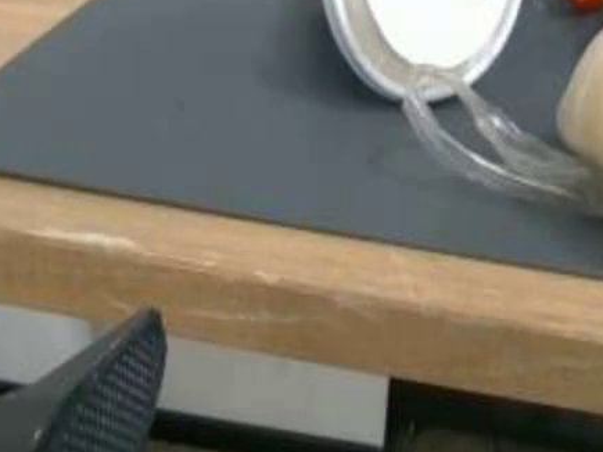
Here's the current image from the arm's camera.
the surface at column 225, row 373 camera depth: 109.0 cm.
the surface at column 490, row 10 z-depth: 27.3 cm.
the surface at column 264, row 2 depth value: 38.1 cm.
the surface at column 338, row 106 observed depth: 28.8 cm.
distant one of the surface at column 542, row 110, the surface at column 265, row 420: The surface at column 265, row 420.
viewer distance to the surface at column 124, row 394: 10.5 cm.
